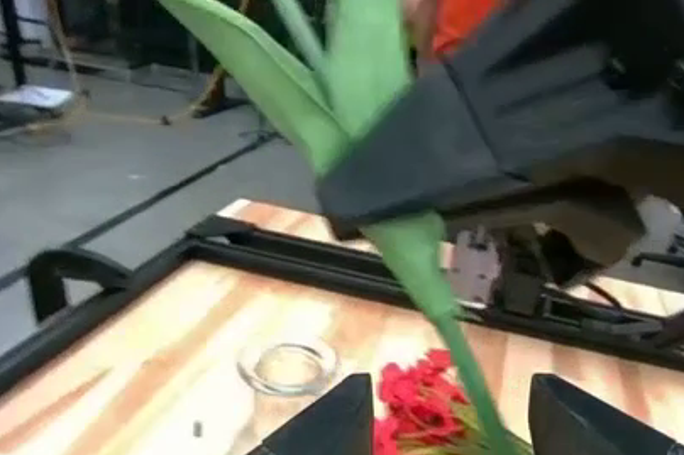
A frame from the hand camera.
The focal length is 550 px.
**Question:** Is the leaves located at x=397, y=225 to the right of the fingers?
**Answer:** No

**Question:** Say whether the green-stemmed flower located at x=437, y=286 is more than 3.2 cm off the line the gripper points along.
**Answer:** No

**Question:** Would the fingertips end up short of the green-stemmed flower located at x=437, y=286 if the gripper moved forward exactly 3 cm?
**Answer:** No

